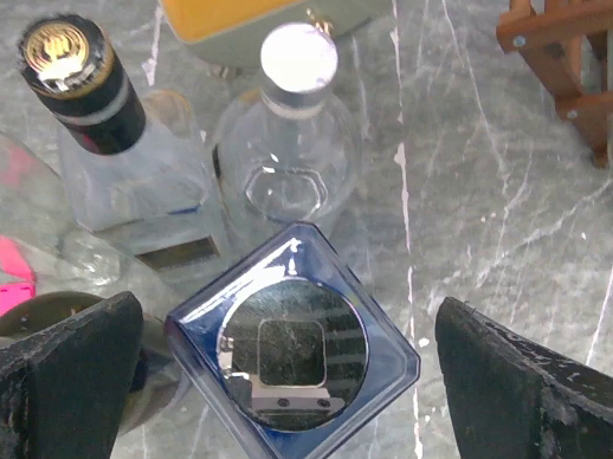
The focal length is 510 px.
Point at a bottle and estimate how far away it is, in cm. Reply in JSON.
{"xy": [134, 157], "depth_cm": 20.9}
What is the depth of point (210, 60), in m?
0.396
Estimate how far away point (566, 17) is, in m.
0.290
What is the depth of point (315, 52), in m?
0.212
